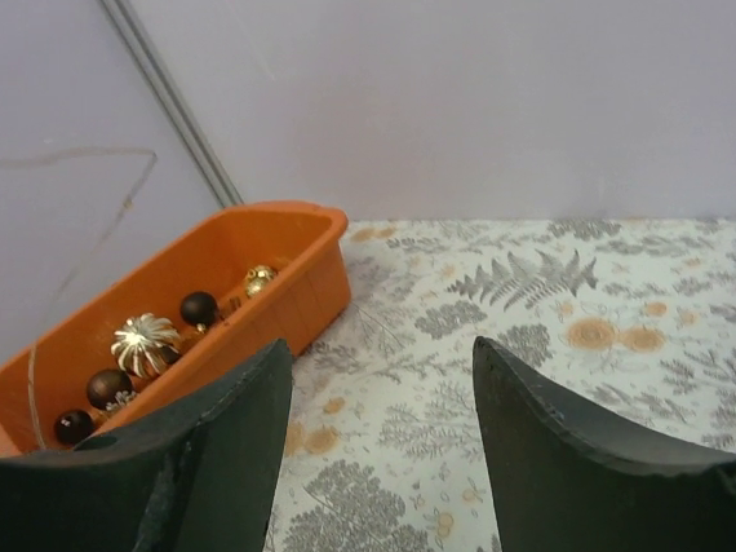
The depth of the point at x=39, y=23 is 0.70 m.
Depth-wise, of the point at x=185, y=519 and the point at x=660, y=283, the nearer is the point at x=185, y=519.
The distance of the point at x=185, y=519 from the point at x=519, y=210 is about 0.59 m.
Measured from the camera, the closer of the point at x=13, y=30 and the point at x=381, y=5 is the point at x=381, y=5.
